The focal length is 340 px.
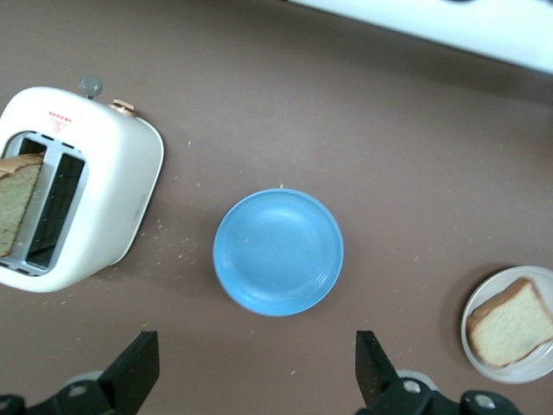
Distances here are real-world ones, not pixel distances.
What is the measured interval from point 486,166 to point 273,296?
0.405 meters

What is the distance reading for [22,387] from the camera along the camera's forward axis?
54.0cm

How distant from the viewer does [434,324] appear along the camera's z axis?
56.6cm

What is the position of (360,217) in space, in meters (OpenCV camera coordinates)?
(0.131, 0.010, 0.540)

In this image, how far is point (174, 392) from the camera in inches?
21.85

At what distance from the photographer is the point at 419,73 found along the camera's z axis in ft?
1.707

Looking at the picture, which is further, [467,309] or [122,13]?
[467,309]

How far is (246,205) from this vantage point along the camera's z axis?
1.671 feet

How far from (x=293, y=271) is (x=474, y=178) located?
1.092 feet

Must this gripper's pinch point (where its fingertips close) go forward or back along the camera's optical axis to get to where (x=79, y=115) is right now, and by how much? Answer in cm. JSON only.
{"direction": "forward", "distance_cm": 18.2}

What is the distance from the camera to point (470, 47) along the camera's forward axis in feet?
1.672

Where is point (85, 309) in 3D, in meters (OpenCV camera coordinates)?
(-0.310, 0.158, 0.532)

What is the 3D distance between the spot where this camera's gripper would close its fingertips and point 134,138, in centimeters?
31.6

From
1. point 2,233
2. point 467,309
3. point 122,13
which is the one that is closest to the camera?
point 2,233

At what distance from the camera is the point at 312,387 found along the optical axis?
1.859 ft

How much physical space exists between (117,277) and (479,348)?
1.971 ft

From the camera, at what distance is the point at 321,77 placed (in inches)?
20.18

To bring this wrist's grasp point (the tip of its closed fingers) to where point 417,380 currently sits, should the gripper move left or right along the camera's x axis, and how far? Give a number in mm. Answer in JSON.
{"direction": "right", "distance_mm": 54}

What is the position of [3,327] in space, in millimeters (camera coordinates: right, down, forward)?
(-437, 184, 528)

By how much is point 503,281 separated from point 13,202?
0.691m

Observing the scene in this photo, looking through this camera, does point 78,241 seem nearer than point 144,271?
Yes

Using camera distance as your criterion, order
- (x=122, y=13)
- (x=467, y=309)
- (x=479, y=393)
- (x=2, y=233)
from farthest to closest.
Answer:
1. (x=467, y=309)
2. (x=122, y=13)
3. (x=2, y=233)
4. (x=479, y=393)

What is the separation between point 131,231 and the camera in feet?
1.594

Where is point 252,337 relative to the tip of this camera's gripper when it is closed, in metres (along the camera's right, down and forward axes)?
(-0.034, 0.146, 0.387)

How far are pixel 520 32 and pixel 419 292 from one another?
408 mm

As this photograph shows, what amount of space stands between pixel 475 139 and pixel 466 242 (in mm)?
169

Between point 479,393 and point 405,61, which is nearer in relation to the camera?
point 479,393
